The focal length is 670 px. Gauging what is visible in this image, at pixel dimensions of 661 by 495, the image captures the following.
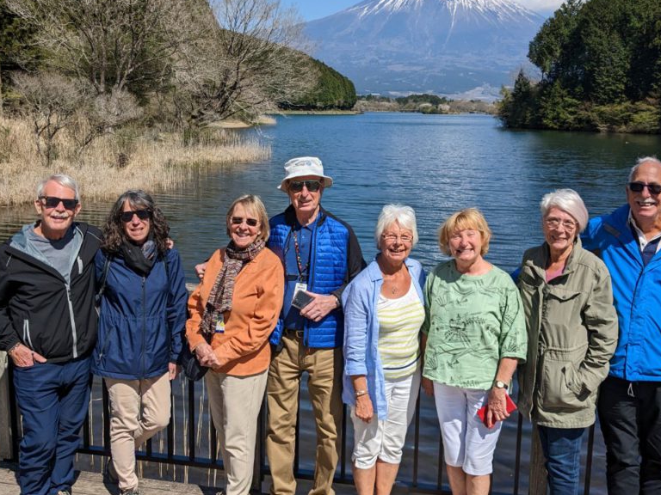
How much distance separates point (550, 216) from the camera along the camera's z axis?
10.1 ft

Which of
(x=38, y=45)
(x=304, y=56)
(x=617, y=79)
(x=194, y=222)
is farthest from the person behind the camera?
(x=617, y=79)

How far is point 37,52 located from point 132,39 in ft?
13.0

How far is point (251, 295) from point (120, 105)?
2448 cm

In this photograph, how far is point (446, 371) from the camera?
3196 mm

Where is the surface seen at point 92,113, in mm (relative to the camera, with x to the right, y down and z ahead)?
(-8475, -4768, 23854)

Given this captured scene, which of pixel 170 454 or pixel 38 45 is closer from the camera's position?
pixel 170 454

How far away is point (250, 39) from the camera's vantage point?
33.3 meters

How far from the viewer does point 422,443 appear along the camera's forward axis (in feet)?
21.3

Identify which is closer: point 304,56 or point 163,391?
point 163,391

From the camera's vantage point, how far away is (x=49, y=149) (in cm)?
2025

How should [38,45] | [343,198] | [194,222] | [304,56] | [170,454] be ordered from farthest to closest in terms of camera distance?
1. [304,56]
2. [38,45]
3. [343,198]
4. [194,222]
5. [170,454]

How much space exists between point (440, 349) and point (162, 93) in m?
29.9

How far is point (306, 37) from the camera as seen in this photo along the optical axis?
35441mm

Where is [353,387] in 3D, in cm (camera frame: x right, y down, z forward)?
(11, 69, 331)

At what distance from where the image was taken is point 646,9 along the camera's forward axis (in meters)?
71.3

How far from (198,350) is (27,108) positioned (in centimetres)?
2524

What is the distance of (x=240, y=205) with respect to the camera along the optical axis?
332 cm

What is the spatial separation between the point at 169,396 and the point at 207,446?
279 cm

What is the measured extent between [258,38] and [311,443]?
2985 cm

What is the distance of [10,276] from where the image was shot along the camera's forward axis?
3204 millimetres

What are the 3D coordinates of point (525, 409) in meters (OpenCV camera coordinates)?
(0.93, 0.77, 3.19)
